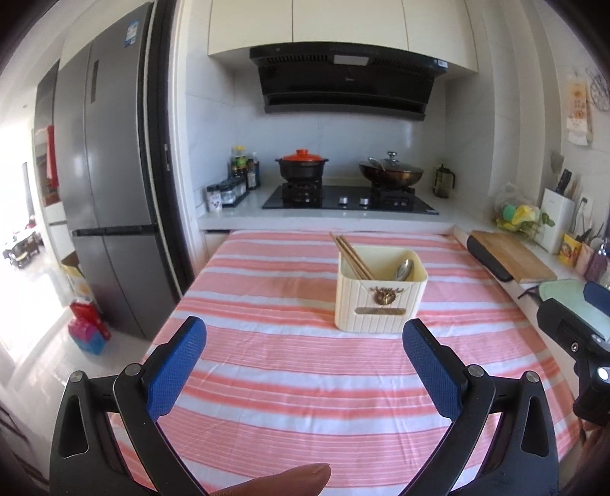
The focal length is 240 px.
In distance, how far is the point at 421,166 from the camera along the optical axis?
122.9 centimetres

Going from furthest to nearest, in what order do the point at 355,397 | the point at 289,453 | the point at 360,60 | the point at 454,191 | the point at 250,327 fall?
the point at 454,191
the point at 360,60
the point at 250,327
the point at 355,397
the point at 289,453

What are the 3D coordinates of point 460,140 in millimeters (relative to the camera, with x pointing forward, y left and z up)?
(963, -854, 610)

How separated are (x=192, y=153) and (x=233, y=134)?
0.494m

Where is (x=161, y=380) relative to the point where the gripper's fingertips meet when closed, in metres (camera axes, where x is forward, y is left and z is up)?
(-0.066, 0.051, -0.012)

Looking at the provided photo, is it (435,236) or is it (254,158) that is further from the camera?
(254,158)

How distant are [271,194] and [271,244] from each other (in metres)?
0.461

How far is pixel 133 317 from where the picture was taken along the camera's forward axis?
3.683ft

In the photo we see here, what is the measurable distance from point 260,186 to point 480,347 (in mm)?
1273

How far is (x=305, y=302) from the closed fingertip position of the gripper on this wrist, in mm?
386

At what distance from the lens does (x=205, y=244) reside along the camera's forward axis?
923 mm

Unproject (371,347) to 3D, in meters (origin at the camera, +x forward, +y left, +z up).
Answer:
(0.392, -0.124, -0.173)

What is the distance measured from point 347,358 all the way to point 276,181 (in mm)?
1174

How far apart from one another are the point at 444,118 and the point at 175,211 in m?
1.520

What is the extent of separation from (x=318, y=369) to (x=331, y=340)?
7.0 centimetres

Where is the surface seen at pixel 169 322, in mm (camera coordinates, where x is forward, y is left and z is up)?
(440, 294, -154)

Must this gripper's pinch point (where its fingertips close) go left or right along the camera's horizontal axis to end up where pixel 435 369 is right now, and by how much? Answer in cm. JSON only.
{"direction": "right", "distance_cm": 5.2}

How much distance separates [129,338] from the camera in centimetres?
121.8

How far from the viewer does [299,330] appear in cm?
43.9

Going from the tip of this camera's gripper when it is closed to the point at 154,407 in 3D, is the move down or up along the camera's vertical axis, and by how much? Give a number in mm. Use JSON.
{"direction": "down", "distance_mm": 19}

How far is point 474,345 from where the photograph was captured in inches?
14.11

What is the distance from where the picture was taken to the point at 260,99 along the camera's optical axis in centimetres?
112.8

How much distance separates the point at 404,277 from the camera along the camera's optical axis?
459mm

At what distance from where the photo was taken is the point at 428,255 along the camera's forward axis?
68.2 cm

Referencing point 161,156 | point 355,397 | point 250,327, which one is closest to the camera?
point 355,397

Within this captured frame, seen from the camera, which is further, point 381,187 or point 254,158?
point 254,158

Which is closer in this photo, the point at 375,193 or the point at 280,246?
the point at 280,246
